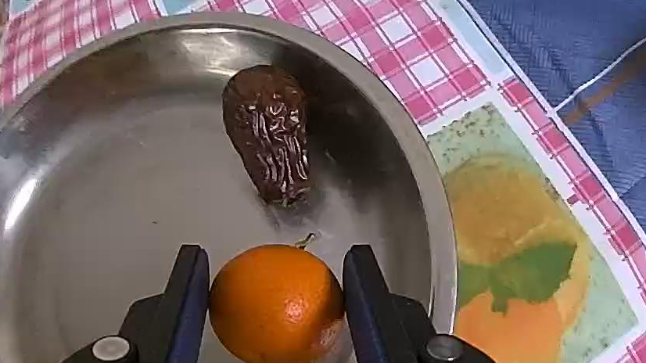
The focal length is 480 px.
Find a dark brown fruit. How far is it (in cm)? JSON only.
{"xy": [262, 101], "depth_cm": 18.5}
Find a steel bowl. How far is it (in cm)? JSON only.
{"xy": [114, 164], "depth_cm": 23.2}
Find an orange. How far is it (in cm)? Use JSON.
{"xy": [274, 302], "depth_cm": 11.3}
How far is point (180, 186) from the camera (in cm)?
21.7
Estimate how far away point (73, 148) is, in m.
0.24
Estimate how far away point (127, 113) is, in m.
0.24
